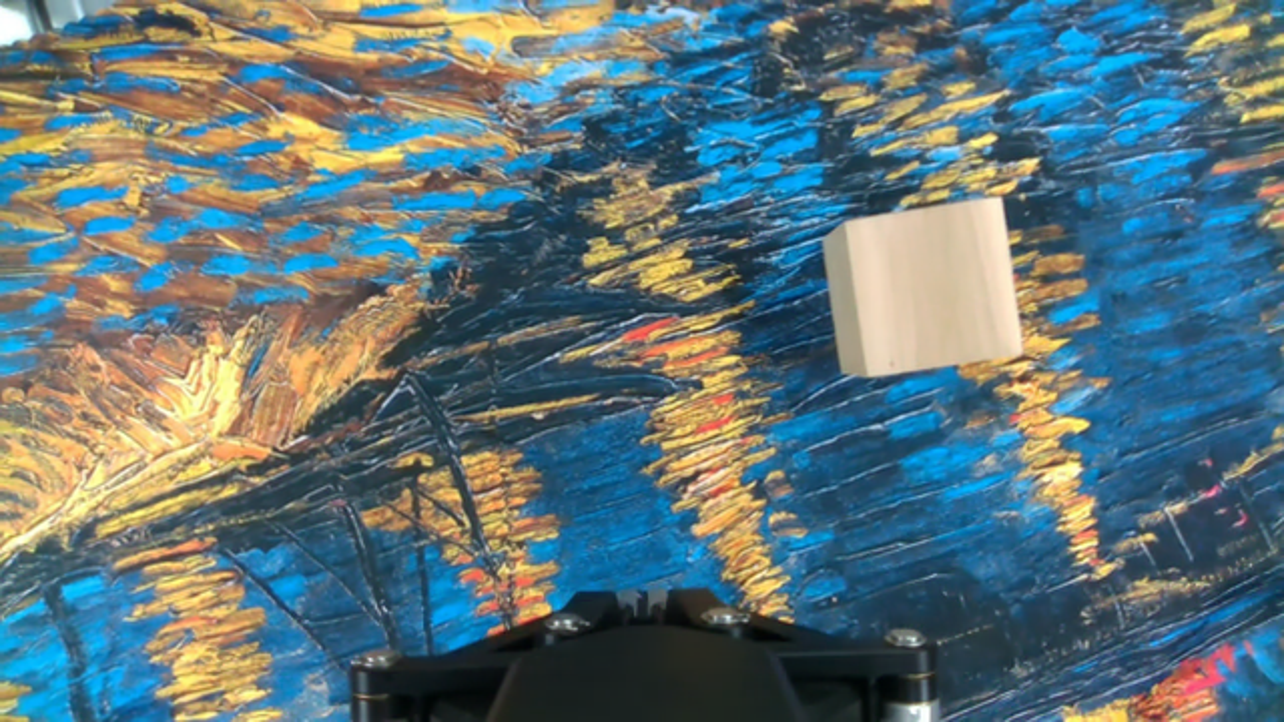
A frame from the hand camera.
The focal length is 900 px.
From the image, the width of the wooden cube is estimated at 6.9 centimeters.
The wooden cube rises 5.9 centimeters from the table.
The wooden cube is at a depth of 34.2 centimeters.
